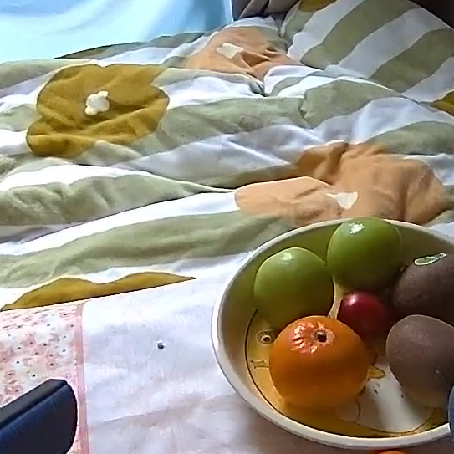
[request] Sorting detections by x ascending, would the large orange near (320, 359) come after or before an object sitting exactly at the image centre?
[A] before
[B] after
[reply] [B] after
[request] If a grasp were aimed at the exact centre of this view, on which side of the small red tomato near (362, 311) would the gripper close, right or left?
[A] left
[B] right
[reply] [A] left
